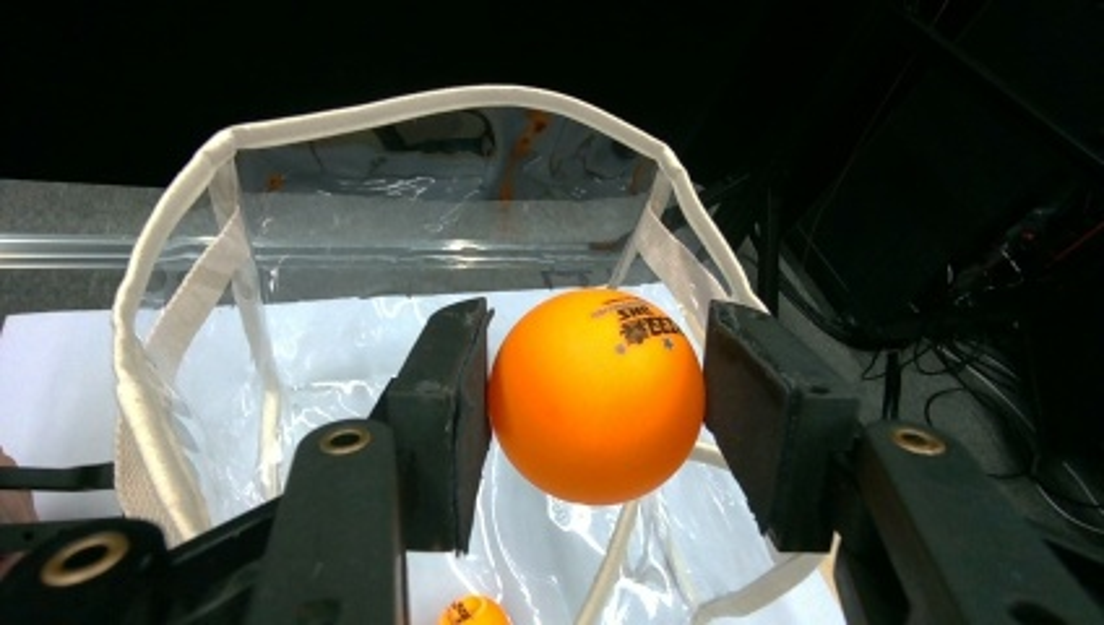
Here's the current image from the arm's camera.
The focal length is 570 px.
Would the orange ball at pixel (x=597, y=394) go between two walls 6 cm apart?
Yes
